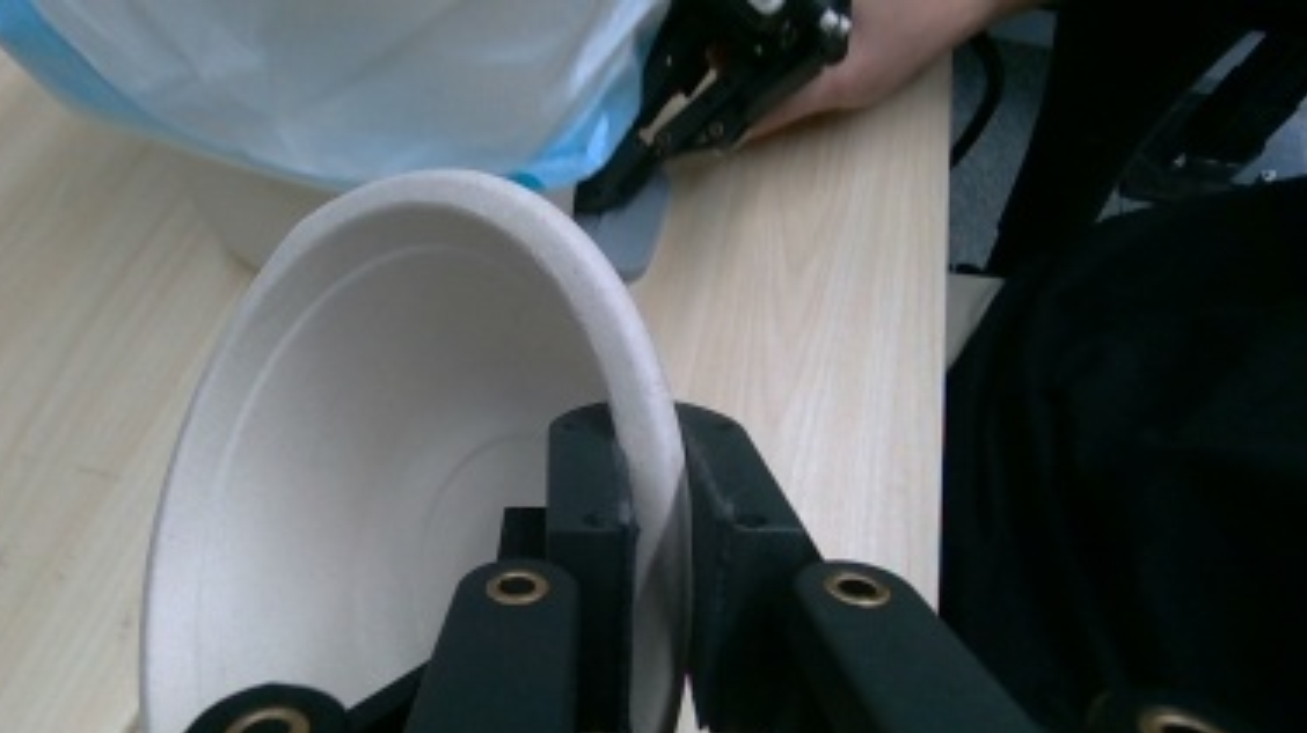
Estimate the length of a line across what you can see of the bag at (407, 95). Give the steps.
Actual size ~ 17.9 cm
Endpoints: (57, 95), (637, 95)
Apparent size = 637 - 57 = 580 px
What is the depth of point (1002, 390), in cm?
38.7
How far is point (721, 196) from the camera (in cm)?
37.3
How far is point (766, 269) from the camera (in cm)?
35.2
